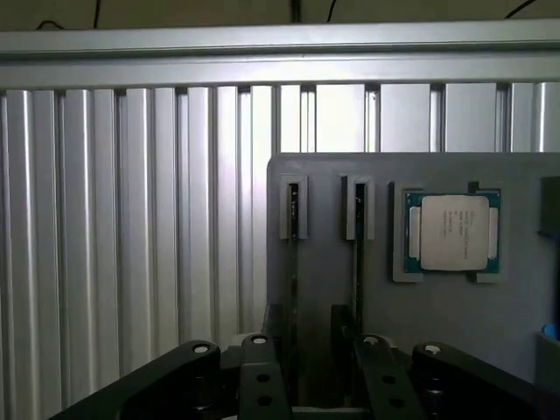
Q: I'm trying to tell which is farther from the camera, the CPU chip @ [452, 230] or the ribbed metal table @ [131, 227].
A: The ribbed metal table is more distant.
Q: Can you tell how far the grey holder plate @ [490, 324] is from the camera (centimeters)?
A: I'd estimate 20.4 cm.
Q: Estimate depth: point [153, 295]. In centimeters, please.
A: About 22.2 cm.
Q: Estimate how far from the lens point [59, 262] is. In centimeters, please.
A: 22.5 cm, roughly.
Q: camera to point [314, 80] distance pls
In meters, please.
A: I'd estimate 0.212 m.
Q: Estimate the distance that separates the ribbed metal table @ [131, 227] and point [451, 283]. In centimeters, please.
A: Roughly 20.2 cm in a straight line.
